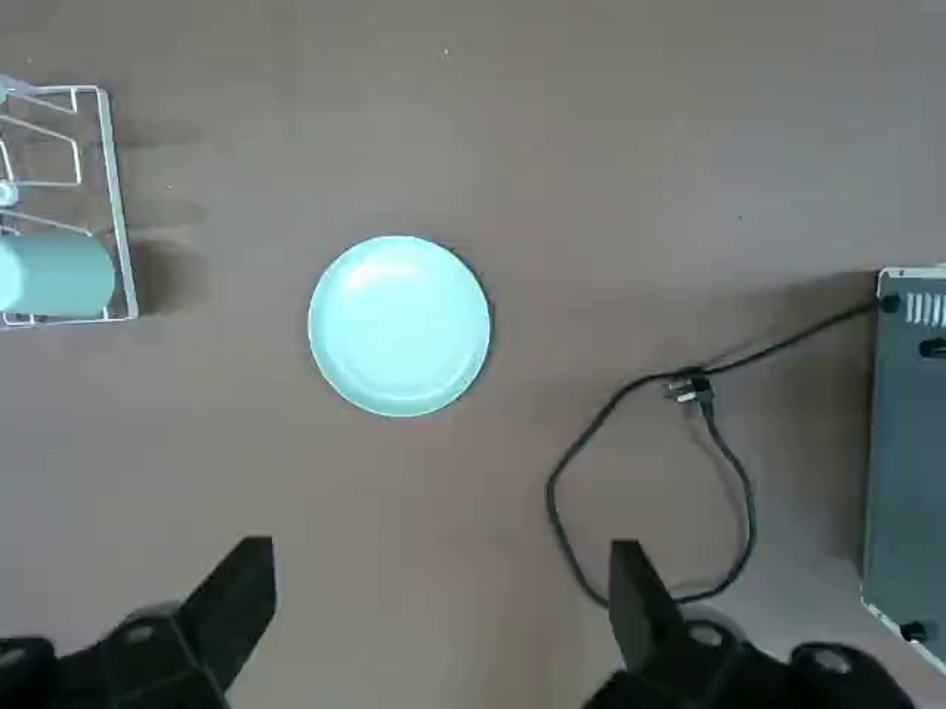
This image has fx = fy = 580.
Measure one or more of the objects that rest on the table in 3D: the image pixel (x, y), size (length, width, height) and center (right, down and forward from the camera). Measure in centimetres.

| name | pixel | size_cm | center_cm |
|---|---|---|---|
| light blue plate | [398, 325] | [18.0, 18.0, 1.7] | [-7.5, -2.8, 59.4] |

